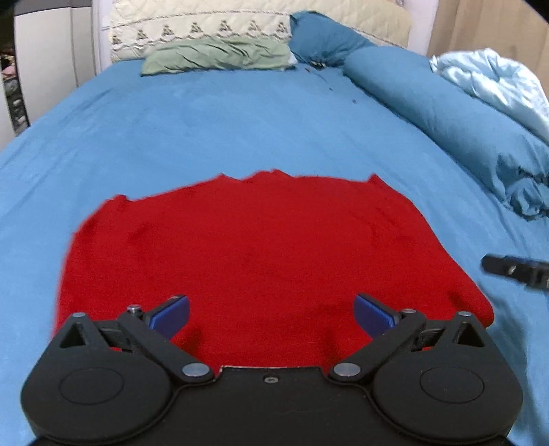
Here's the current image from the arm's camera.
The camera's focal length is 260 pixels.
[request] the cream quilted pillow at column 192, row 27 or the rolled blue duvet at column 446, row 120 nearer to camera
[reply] the rolled blue duvet
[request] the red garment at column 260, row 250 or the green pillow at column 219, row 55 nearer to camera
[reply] the red garment
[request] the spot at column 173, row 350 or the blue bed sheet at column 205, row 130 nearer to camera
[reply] the spot at column 173, row 350
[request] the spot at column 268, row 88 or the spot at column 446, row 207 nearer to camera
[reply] the spot at column 446, row 207
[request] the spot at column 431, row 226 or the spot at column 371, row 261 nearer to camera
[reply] the spot at column 371, row 261
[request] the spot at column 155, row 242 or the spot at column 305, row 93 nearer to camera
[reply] the spot at column 155, row 242
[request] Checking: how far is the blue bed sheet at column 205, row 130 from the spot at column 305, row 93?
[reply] 391 mm
